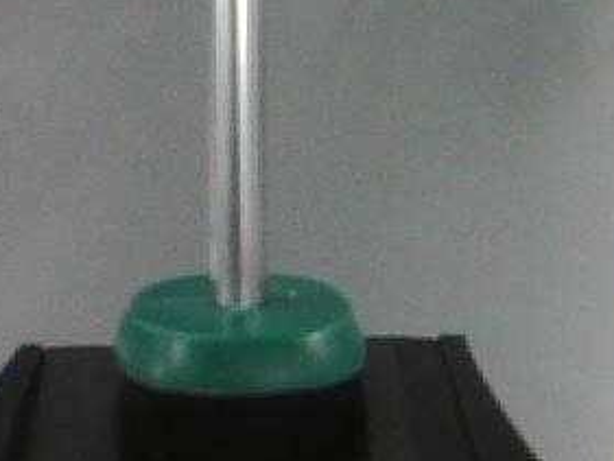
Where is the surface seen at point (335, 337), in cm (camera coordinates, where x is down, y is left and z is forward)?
(1.0, -0.3, 10.5)

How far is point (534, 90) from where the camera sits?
1.980 meters

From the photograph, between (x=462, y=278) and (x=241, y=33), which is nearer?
(x=241, y=33)

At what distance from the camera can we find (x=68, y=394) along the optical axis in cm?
10.6

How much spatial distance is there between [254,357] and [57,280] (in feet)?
4.743

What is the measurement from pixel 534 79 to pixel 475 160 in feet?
0.912

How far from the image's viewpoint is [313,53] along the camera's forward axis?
193.6 cm

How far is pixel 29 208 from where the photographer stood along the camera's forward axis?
1577mm

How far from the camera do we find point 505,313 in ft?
5.316

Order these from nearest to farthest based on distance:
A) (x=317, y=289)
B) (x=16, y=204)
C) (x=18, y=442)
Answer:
(x=18, y=442), (x=317, y=289), (x=16, y=204)

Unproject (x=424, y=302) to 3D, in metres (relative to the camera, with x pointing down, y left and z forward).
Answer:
(0.104, -0.171, 1.603)

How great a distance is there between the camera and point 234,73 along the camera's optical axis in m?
0.098

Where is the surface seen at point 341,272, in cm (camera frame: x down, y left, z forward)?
(6.0, -5.1, 160.8)

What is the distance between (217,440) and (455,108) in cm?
184.6

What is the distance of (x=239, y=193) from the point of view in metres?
0.097

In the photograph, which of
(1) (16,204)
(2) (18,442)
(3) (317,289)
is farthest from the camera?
(1) (16,204)

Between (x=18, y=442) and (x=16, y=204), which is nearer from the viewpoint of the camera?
(x=18, y=442)

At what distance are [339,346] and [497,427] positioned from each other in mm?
16

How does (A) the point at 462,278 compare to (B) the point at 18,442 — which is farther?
(A) the point at 462,278

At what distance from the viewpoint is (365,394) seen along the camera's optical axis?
0.347 ft

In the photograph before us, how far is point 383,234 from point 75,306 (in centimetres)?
48.6

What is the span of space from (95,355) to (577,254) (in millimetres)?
1677

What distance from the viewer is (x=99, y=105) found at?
175.0cm
